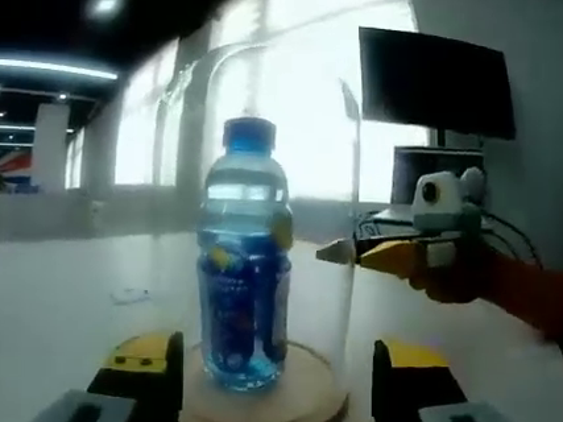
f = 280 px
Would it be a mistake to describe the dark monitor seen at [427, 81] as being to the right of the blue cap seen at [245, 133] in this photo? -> No.
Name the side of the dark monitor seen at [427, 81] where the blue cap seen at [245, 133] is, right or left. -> Left.
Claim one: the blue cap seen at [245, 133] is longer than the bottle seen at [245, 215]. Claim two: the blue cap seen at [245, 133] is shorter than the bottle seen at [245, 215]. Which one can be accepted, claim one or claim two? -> Claim two.
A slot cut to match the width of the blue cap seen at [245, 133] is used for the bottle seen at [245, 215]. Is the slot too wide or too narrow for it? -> Too narrow.
